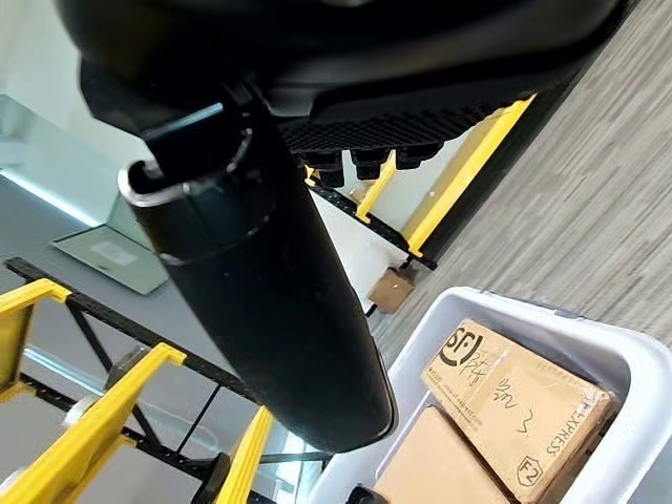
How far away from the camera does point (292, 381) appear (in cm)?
6.9

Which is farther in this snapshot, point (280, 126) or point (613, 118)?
point (613, 118)

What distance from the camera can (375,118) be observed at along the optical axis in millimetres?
61

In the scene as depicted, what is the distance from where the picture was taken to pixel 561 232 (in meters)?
1.07

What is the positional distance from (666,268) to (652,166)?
1.156 feet

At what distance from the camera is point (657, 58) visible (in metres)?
1.05

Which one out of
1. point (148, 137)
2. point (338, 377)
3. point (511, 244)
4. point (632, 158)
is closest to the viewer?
point (148, 137)

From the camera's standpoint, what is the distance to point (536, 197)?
1316 millimetres

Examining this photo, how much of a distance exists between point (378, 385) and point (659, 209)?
109.2cm

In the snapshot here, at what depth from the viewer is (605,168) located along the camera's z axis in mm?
1033

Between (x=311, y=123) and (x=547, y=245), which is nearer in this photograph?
(x=311, y=123)

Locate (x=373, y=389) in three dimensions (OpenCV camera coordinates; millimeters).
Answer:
(10, 32, 80)

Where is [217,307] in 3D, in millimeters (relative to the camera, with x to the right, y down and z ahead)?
(-22, 8, 58)

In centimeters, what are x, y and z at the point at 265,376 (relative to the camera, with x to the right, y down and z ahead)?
(-1.5, 2.5, 6.8)

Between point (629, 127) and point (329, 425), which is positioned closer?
point (329, 425)

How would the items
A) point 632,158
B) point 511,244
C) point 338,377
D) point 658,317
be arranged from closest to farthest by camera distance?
point 338,377
point 658,317
point 632,158
point 511,244

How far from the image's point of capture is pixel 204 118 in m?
0.05

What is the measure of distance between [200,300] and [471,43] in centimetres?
6.0

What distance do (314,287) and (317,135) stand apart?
1.28 inches

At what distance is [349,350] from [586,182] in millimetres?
1358

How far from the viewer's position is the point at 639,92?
1.06 m

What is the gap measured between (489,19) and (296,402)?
3.08 inches

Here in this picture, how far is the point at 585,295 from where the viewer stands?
0.86m
